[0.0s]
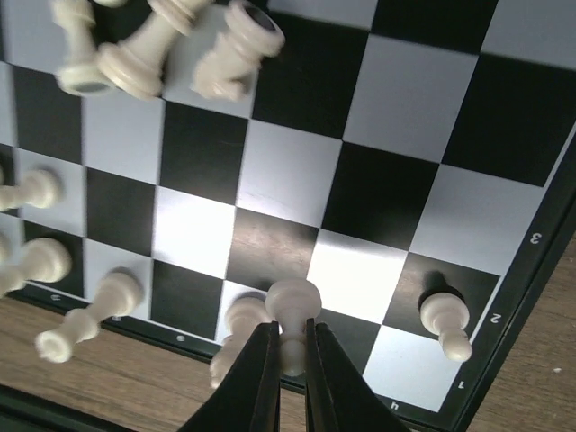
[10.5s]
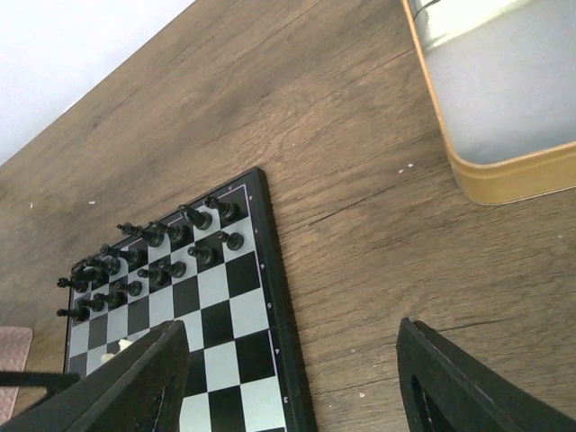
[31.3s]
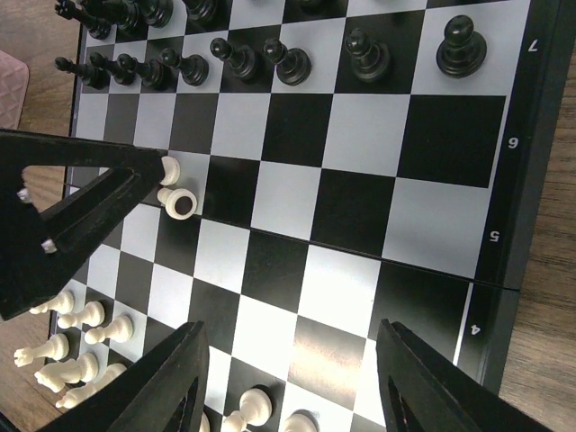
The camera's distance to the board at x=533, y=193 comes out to 11.4 cm.
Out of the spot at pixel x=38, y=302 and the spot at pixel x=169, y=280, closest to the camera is the spot at pixel x=38, y=302.
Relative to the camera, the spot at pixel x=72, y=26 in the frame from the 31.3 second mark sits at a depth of 27.7 cm.
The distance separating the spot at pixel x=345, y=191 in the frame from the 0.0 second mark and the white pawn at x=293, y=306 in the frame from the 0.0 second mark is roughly 4.4 cm.
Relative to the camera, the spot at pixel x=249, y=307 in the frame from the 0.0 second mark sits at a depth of 13.6 cm.
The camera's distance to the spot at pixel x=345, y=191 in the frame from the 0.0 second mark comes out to 11.9 cm.
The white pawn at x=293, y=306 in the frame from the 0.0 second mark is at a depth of 9.6 cm.
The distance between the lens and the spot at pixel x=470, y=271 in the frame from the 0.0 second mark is 12.0 cm.
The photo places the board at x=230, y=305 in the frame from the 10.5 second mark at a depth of 28.4 cm.
